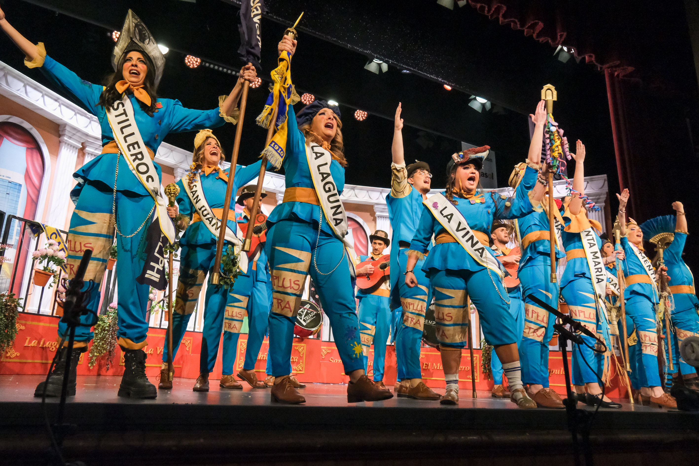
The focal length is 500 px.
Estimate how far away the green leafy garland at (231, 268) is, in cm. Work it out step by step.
Opposite edges: (233, 246), (228, 290)
Real span ≈ 35.8 cm
Span in pixels = √((233 - 228)² + (290 - 246)²) = 44 px
Distance = focal length × real span / span in pixels = 500 × 35.8 / 44 = 406.8 cm
